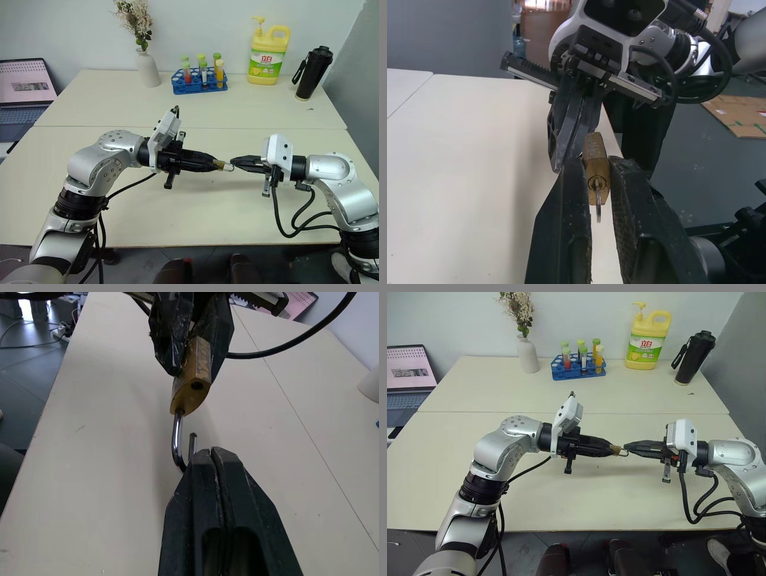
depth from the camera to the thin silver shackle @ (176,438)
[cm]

11.6cm

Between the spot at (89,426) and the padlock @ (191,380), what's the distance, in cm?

22.0cm

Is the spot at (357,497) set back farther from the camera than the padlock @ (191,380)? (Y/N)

Y

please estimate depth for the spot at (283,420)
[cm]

38.6cm

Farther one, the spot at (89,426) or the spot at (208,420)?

The spot at (208,420)

